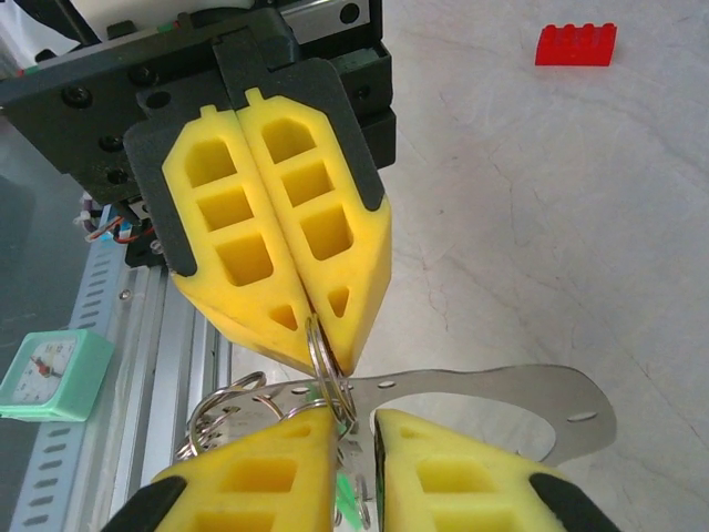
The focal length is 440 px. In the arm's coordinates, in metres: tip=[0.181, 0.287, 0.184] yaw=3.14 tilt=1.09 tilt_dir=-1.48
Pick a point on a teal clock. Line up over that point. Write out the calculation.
Teal clock: pixel (52, 379)
Where the gripper would land: (416, 518)
Offset right in the image ≈ -0.247 m
Offset up in the image ≈ 0.090 m
Image right, in the arm's axes = (cos(yaw), sin(yaw)) = (cos(3.14), sin(3.14)) = (-1.000, 0.002)
Image up, in the arm's axes = (-sin(yaw), cos(yaw)) = (-0.002, -1.000)
Move = offset right * image right + offset up * image up = -0.247 * (-1.000, 0.002) + 0.090 * (-0.002, -1.000) = (0.247, -0.090) m
Target = tip + move = (0.181, 0.287) + (0.247, -0.090) = (0.428, 0.197) m
Distance to move = sqrt(0.247^2 + (-0.090)^2) = 0.263 m
Already lined up (within 0.02 m)? 0.263 >= 0.02, so no
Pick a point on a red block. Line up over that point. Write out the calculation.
Red block: pixel (569, 44)
Where the gripper would land: (416, 518)
Offset right in the image ≈ 0.177 m
Offset up in the image ≈ 0.368 m
Image right, in the arm's axes = (cos(yaw), sin(yaw)) = (cos(3.14), sin(3.14)) = (-1.000, 0.002)
Image up, in the arm's axes = (-sin(yaw), cos(yaw)) = (-0.002, -1.000)
Move = offset right * image right + offset up * image up = 0.177 * (-1.000, 0.002) + 0.368 * (-0.002, -1.000) = (-0.178, -0.368) m
Target = tip + move = (0.181, 0.287) + (-0.178, -0.368) = (0.003, -0.081) m
Distance to move = sqrt((-0.178)^2 + (-0.368)^2) = 0.409 m
Already lined up (within 0.02 m)? 0.409 >= 0.02, so no
